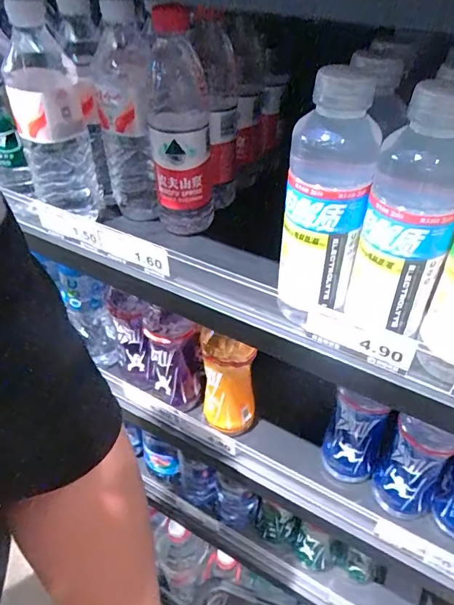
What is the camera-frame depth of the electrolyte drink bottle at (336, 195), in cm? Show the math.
Edge pixels: (351, 66), (292, 320)
True size parallel to the image plane ~ 20.9 cm
Size in the image = sqrt((351 - 292)**2 + (320 - 66)**2) = 261 px
Focal length ~ 450 px
Distance = focal length * true size / size in the image = 450 * 20.9 / 261 = 36.0 cm
